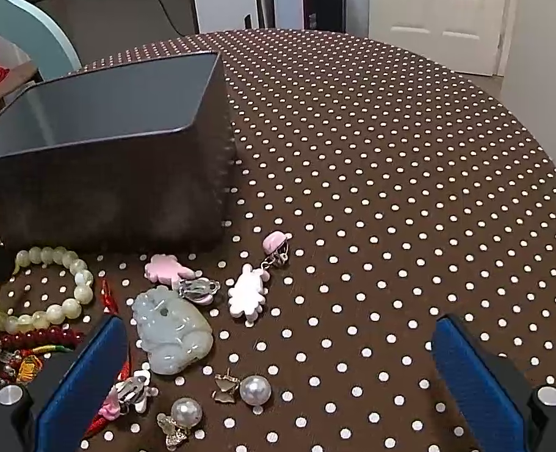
[request] In this photo, does the surface at x=19, y=389 lie less than 4.9 cm from the point the shot was taken from? Return a boolean.
[reply] False
[request] Is the surface at x=232, y=175 more in the foreground than the surface at x=164, y=419? Return a boolean.
[reply] False
[request] Quick check: how far is the surface at x=164, y=419 from the surface at x=232, y=175? Report lengths in cm.
[reply] ~14.4 cm
[request] The surface at x=398, y=283 is how far from the surface at x=58, y=277? Report lengths in cm.
[reply] ~17.1 cm
[request] Estimate, in the real 3D scene, the distance from the surface at x=19, y=389 to the surface at x=12, y=24. Report lengths in cm.
[reply] ~89.6 cm
